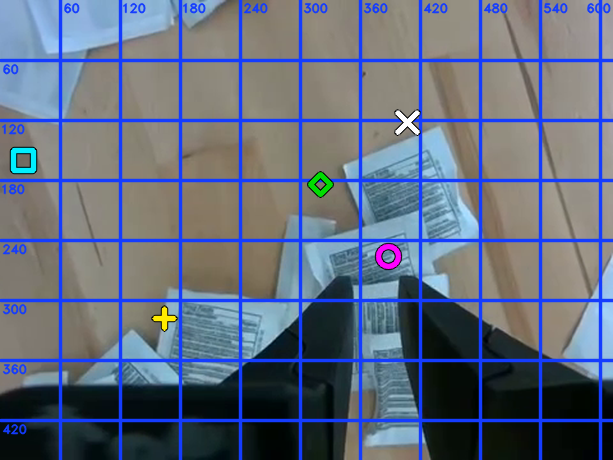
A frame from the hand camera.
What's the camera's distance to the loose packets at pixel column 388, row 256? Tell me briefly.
0.183 metres from the camera.
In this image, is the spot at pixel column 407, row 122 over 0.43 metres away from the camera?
Nope.
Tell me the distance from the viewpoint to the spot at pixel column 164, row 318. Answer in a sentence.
I'd say 0.181 metres.
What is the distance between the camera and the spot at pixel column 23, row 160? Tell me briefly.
0.185 metres.
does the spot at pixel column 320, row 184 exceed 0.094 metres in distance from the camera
Yep.
